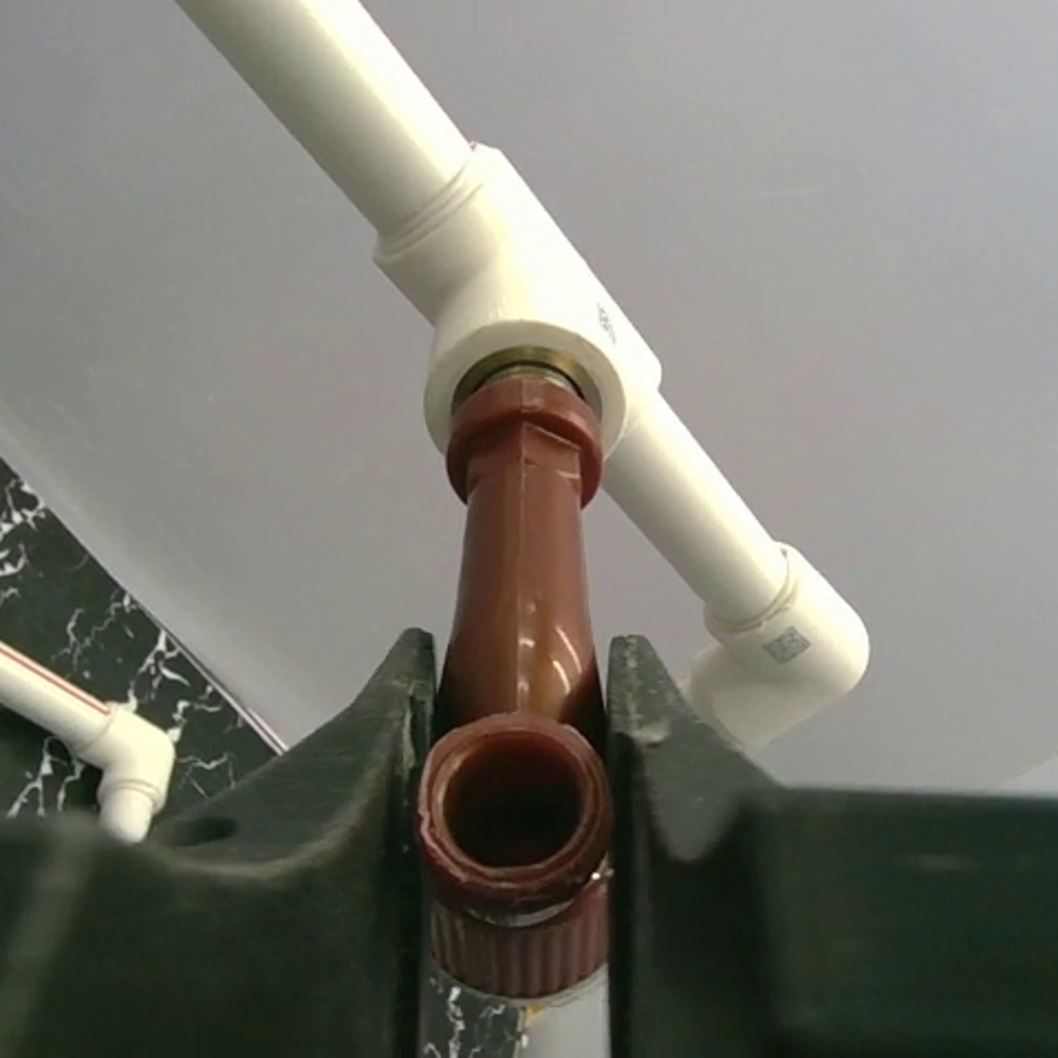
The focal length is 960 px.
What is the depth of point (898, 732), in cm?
67.0
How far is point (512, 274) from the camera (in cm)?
17.6
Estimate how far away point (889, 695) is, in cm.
66.0
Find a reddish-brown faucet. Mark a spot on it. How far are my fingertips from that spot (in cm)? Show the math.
Where the fingertips would meet: pixel (530, 652), depth ≈ 14.9 cm
Reddish-brown faucet: pixel (519, 794), depth ≈ 10.8 cm
Ahead = object depth - fingertip depth = 10.8 - 14.9 = -4.1 cm
Right of the fingertips ≈ 0.1 cm
Down from the fingertips ≈ 1.1 cm
Distance = sqrt(ahead^2 + right^2 + down^2) = sqrt((-4.1)^2 + 0.1^2 + 1.1^2) = 4.2 cm
